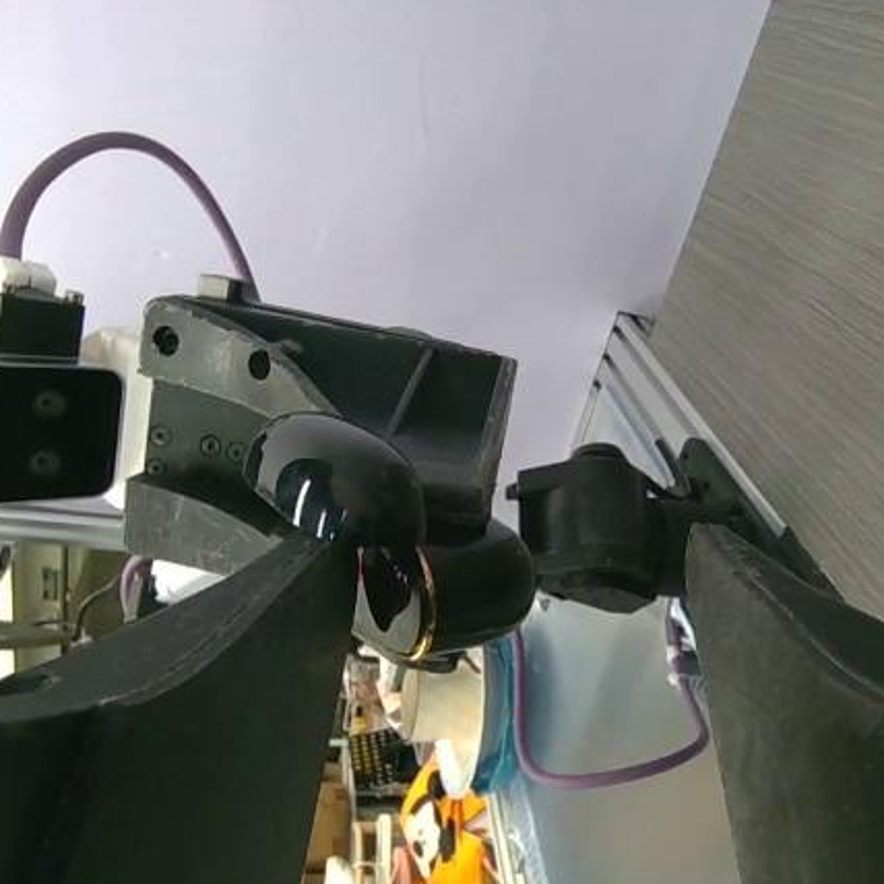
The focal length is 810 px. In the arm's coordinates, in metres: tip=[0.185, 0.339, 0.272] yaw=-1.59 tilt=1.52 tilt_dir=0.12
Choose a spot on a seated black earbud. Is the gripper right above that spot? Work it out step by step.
Seated black earbud: pixel (317, 467)
Going straight down, the gripper lands at: (518, 538)
Offset right in the picture ~ 0.005 m (as if seen from straight overhead; perspective puts the point's pixel left of the landing spot)
Offset up in the picture ~ 0.004 m
Picture right, in the arm's axes = (cos(yaw), sin(yaw)) = (cos(-1.59), sin(-1.59)) = (-0.019, -1.000)
Picture up, in the arm's axes = (-sin(yaw), cos(yaw)) = (1.000, -0.019)
Move = offset right * picture right + offset up * picture up = 0.005 * (-0.019, -1.000) + 0.004 * (1.000, -0.019) = (0.004, -0.005) m
New position = tip + move = (0.185, 0.339) + (0.004, -0.005) = (0.189, 0.334) m
Distance to move = sqrt(0.004**2 + (-0.005)**2) = 0.006 m
Lined up (within 0.02 m)? 0.006 < 0.02, so yes
